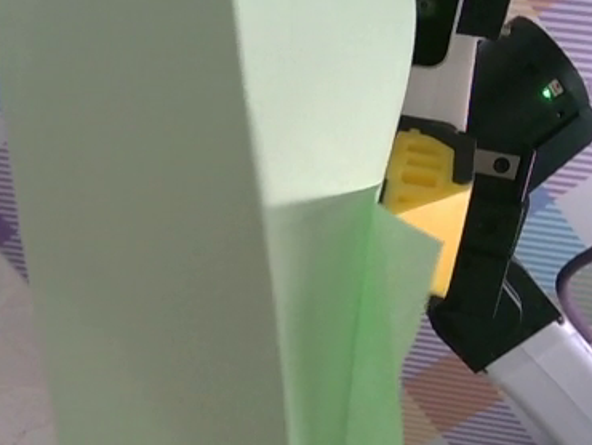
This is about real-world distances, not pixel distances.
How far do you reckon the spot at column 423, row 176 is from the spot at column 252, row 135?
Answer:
~3.6 inches
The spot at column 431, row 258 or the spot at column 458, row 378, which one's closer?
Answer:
the spot at column 431, row 258
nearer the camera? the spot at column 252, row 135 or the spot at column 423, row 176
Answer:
the spot at column 252, row 135
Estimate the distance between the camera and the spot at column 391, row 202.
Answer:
~6.7 inches
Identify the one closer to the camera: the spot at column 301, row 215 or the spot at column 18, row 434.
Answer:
the spot at column 301, row 215
